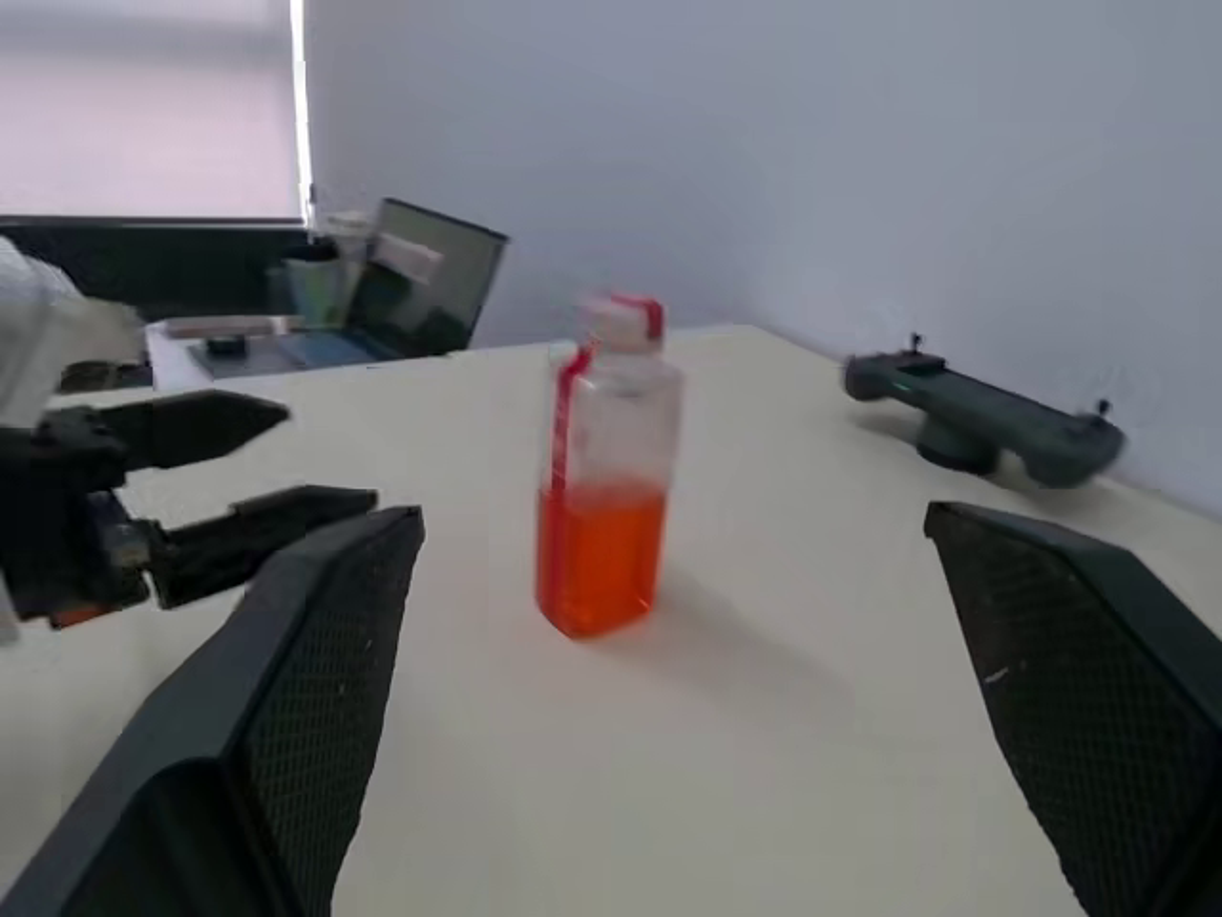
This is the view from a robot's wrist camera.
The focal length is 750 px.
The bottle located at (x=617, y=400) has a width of 0.057 m.
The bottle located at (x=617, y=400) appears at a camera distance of 0.309 m.
